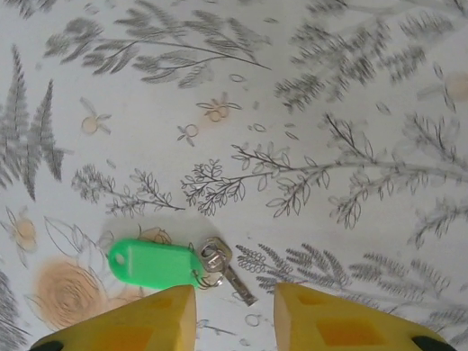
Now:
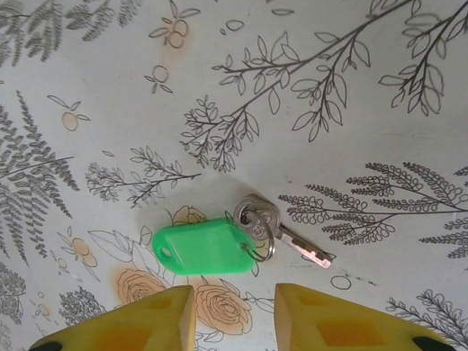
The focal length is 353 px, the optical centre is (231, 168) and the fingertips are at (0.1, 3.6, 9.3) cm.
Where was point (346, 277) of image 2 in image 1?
[257, 317]
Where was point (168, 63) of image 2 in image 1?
[201, 127]
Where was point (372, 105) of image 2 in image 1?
[319, 210]
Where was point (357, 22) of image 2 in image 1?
[329, 162]
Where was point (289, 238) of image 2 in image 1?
[232, 277]
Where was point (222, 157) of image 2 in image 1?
[208, 203]
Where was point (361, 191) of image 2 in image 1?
[292, 259]
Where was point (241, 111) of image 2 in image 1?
[238, 179]
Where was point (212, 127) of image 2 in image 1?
[211, 181]
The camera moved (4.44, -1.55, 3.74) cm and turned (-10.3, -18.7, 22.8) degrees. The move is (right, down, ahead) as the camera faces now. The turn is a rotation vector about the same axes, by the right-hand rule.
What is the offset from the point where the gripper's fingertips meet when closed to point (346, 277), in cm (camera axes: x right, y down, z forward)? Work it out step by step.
Same point in image 1: (257, 317)
Lens distortion: small
Without the rotation = (257, 317) rotated by (10.3, 18.7, -22.8) degrees = (421, 213)
Parallax in x = 421 - 346 = 75 px
Pixels from centre = 421 - 231 = 190 px
Depth = (focal length * move right - pixels from centre * move ahead) / parallax = (353 * 4.44 - 190 * 3.74) / 75 = (1567.32 - 710.6) / 75 = 856.72 / 75 = 11.4 cm
Right of the camera = (x - centre x) * depth / focal length = (346 - 231) * 11.4 / 353 = 3.7 cm
Down from the camera = (y - centre y) * depth / focal length = (277 - 168) * 11.4 / 353 = 3.5 cm
Offset = (right, down, depth) - fingertips = (3.7, 3.5, 11.4) - (0.1, 3.6, 9.3) = (3.6, -0.1, 2.1) cm
Is that point where the fingertips would close? no
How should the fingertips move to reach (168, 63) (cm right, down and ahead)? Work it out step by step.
Same point in image 1: (201, 127)
Lens distortion: small
Without the rotation = (201, 127) rotated by (10.3, 18.7, -22.8) degrees = (288, 53)
Parallax in x = 288 - 168 = 120 px
Pixels from centre = 288 - 231 = 57 px
Depth = (focal length * move right - pixels from centre * move ahead) / parallax = (353 * 4.44 - 57 * 3.74) / 120 = (1567.32 - 213.18) / 120 = 1354.14 / 120 = 11.3 cm
Right of the camera = (x - centre x) * depth / focal length = (168 - 231) * 11.3 / 353 = -2.0 cm
Down from the camera = (y - centre y) * depth / focal length = (63 - 168) * 11.3 / 353 = -3.4 cm
Offset = (right, down, depth) - fingertips = (-2.0, -3.4, 11.3) - (0.1, 3.6, 9.3) = (-2.1, -7.0, 2.0) cm
Is that point where the fingertips would close? no
